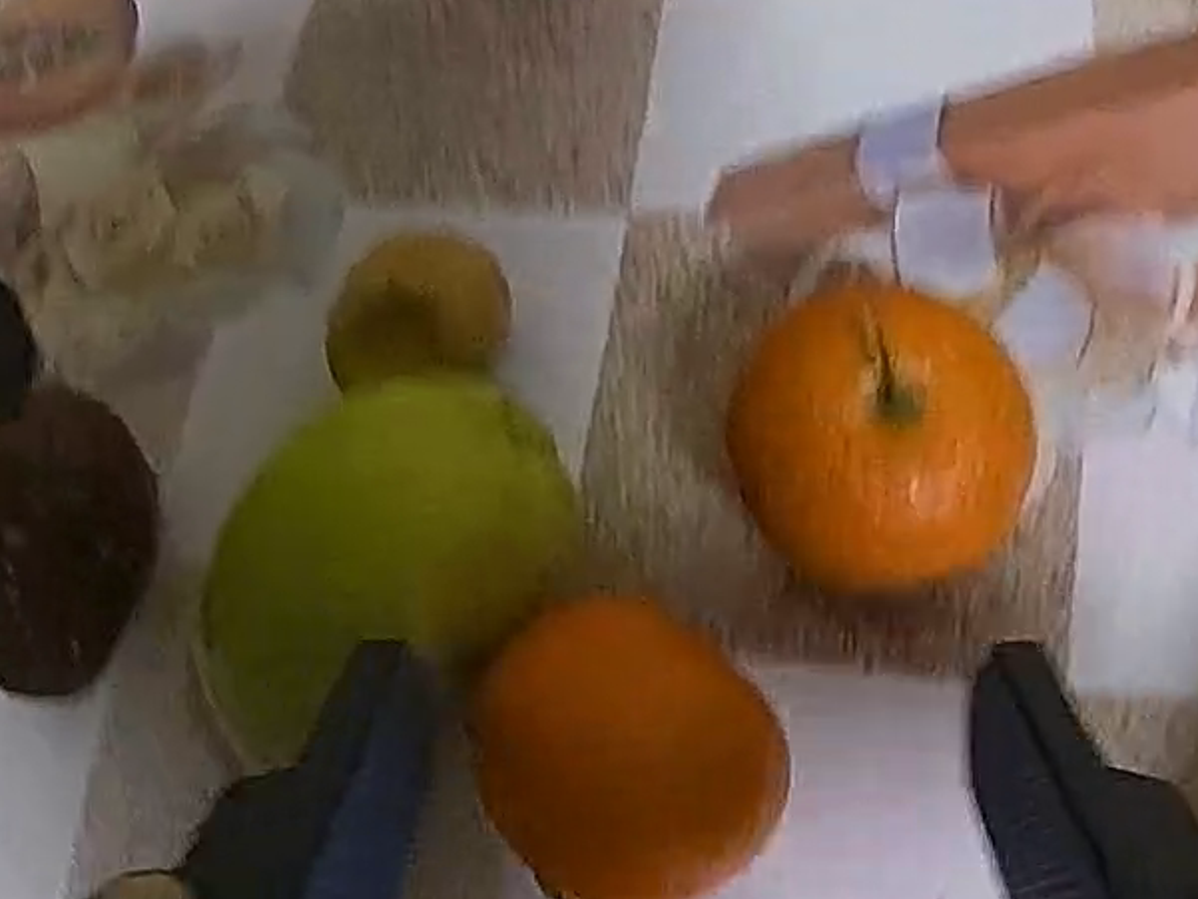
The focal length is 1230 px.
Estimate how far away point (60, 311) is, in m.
0.196
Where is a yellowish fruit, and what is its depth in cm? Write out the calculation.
Location: (421, 303)
Opposite edges: (329, 316), (509, 295)
Span in pixels = √((509 − 329)² + (316 − 295)²) = 181 px
Actual span ≈ 2.5 cm
Depth = focal length × actual span / span in pixels = 1230 × 2.5 / 181 = 17.0 cm
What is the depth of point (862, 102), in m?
0.178
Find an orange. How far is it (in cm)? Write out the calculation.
Location: (632, 772)
Opposite edges: (515, 640), (732, 876)
Span in pixels = √((732 − 515)² + (876 − 640)²) = 321 px
Actual span ≈ 3.4 cm
Depth = focal length × actual span / span in pixels = 1230 × 3.4 / 321 = 13.0 cm
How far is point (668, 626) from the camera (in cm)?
12.9
